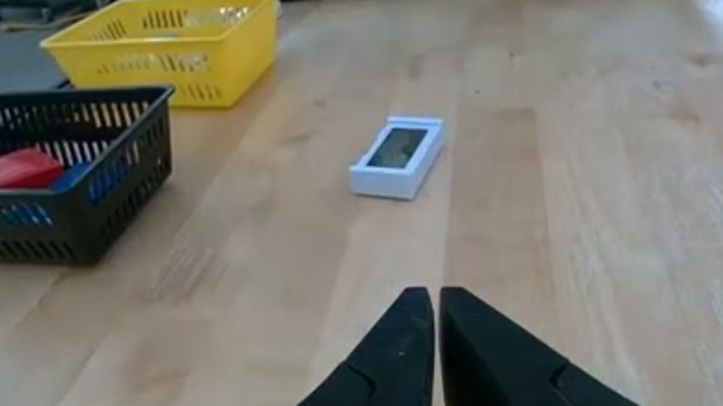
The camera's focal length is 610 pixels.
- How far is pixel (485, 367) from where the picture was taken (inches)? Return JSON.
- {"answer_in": 3.0}
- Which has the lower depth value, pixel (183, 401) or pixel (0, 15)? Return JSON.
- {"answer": "pixel (183, 401)"}
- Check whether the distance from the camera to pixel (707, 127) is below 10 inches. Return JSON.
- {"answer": false}
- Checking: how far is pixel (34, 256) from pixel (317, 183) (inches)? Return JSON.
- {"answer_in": 5.9}
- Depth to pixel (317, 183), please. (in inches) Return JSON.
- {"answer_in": 13.5}
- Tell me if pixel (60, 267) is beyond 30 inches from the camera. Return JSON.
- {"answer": false}
